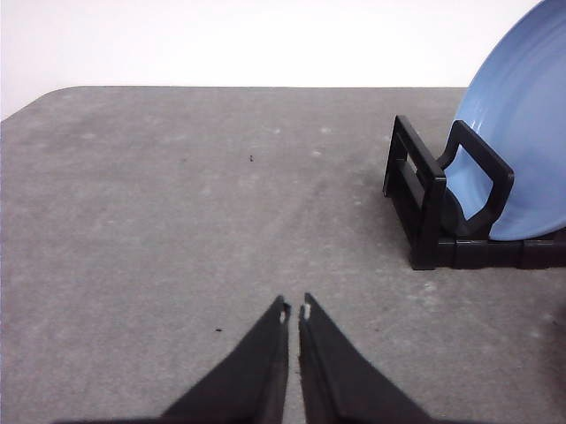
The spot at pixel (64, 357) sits 23.8cm from the camera.
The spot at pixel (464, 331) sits 25.8cm from the camera.
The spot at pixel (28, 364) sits 23.3cm from the camera.
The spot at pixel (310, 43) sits 65.3cm from the camera.
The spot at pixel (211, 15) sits 62.7cm from the camera.
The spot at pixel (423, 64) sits 67.5cm from the camera.
